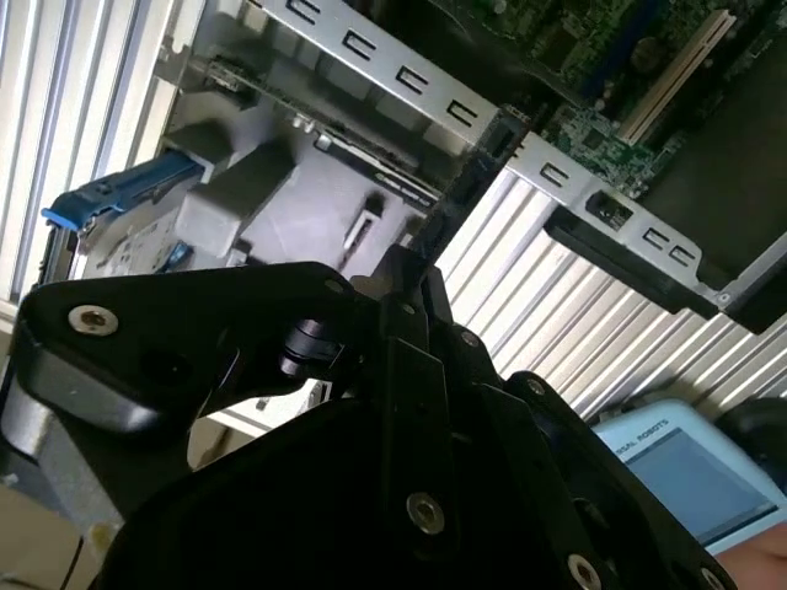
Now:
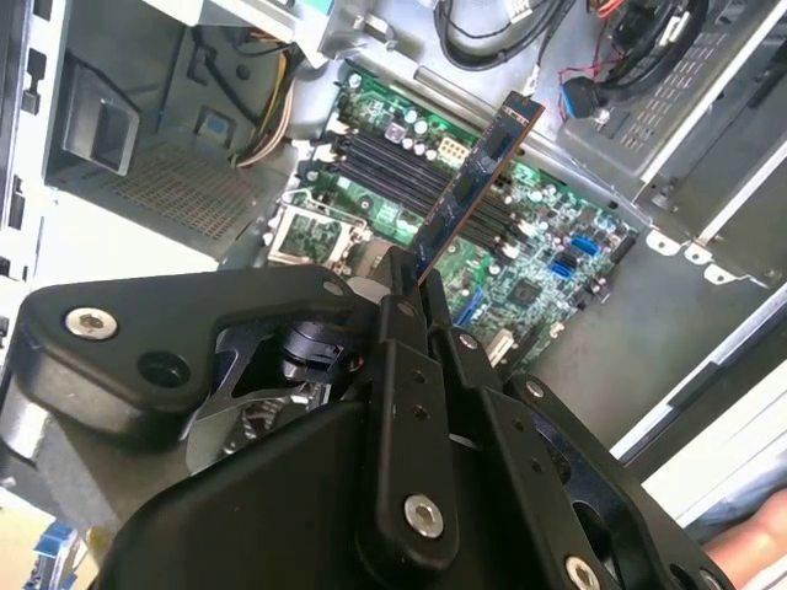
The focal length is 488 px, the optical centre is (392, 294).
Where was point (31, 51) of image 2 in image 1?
out of view
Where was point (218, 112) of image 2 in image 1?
out of view
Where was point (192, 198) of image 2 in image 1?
out of view
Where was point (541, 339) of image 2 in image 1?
[760, 36]
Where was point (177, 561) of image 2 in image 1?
on the gripper
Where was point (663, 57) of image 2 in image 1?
out of view
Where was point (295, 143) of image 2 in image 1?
out of view
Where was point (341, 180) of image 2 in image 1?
out of view
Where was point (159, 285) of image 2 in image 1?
on the gripper
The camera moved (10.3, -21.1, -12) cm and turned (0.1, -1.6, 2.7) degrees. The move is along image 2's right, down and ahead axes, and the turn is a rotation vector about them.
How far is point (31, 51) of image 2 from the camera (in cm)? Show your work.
Same point in image 1: out of view, so can't triangulate
Depth by eye: about 18.3 cm
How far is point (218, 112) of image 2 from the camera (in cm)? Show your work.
Same point in image 1: out of view, so can't triangulate
Depth by eye: about 34.5 cm
